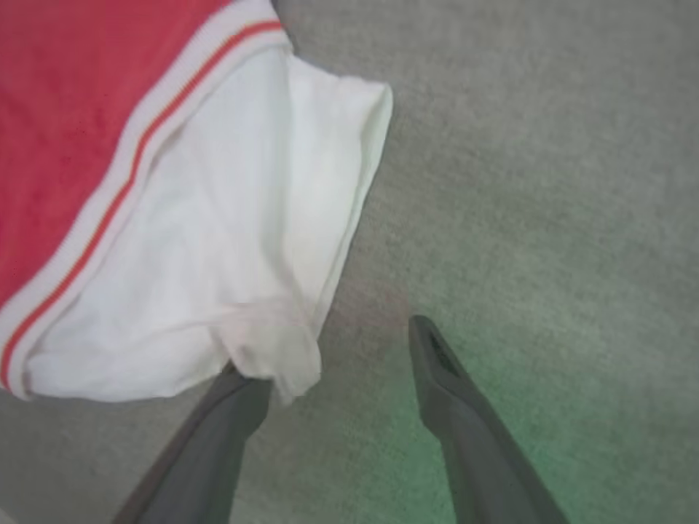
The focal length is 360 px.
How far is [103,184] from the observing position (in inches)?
4.53

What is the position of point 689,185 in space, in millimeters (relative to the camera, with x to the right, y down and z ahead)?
(109, -24, 117)

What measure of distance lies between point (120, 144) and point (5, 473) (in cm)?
14.8

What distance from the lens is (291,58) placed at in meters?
0.121

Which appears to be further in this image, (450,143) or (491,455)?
(450,143)

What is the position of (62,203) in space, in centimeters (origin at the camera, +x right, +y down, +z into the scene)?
(-9.5, -1.9, 11.5)

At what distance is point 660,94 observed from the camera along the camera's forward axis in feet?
0.399

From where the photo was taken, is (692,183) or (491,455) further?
(692,183)

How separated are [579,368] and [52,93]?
0.659 feet

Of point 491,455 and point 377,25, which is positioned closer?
point 491,455

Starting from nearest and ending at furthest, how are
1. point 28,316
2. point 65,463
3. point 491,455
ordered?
point 491,455 → point 28,316 → point 65,463

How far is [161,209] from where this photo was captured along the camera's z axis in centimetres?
11.4

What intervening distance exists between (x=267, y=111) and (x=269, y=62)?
0.064 feet

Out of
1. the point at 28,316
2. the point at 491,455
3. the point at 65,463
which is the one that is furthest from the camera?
the point at 65,463

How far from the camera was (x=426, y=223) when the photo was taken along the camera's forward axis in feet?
0.393

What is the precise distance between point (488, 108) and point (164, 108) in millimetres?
107

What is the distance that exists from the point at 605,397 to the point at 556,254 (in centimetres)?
4.7

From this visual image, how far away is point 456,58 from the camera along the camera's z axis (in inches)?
4.87

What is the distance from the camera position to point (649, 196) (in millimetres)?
116

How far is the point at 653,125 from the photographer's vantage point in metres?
0.120

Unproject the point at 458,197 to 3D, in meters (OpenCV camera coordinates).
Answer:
(0.035, -0.021, 0.119)

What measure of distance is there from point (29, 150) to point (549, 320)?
186 mm

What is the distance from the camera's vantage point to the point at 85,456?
139mm
